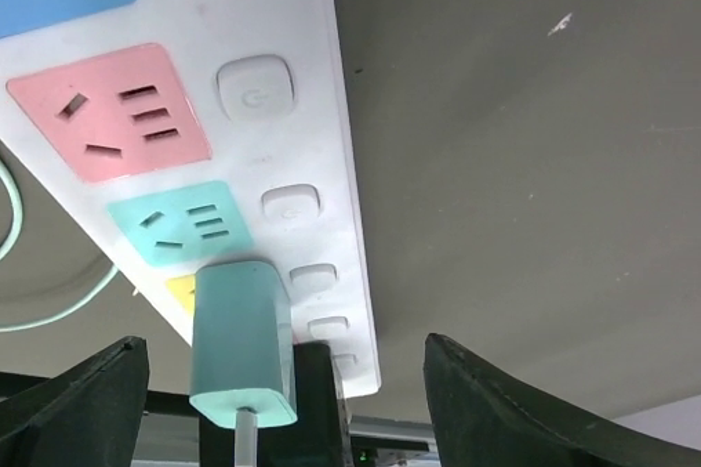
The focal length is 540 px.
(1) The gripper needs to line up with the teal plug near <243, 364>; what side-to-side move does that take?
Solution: left by 0.4 in
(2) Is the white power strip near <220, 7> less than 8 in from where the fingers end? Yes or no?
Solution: yes
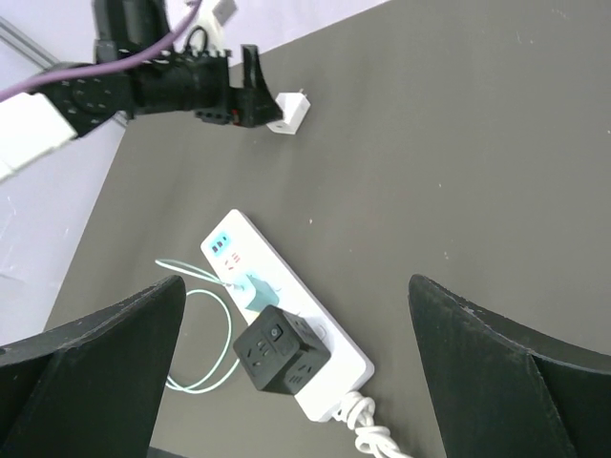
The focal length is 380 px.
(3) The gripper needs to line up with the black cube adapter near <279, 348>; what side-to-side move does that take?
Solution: left by 0.8 in
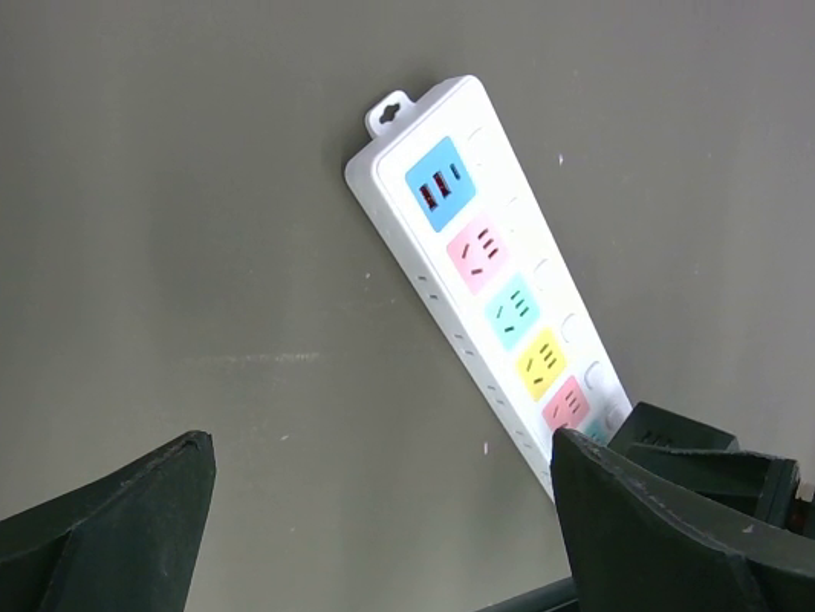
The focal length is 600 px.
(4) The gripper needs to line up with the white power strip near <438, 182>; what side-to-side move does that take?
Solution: right by 1.1 in
